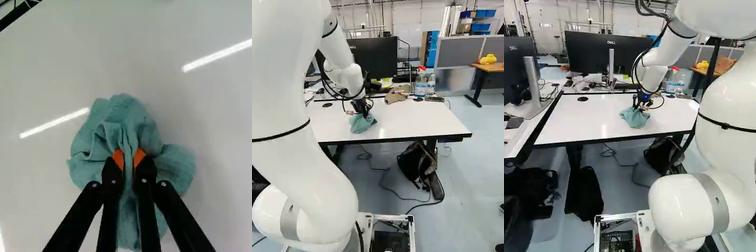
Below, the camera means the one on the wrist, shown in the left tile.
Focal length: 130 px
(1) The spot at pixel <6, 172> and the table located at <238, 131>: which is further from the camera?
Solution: The spot at pixel <6, 172>
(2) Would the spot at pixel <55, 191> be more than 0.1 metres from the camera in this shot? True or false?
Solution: True
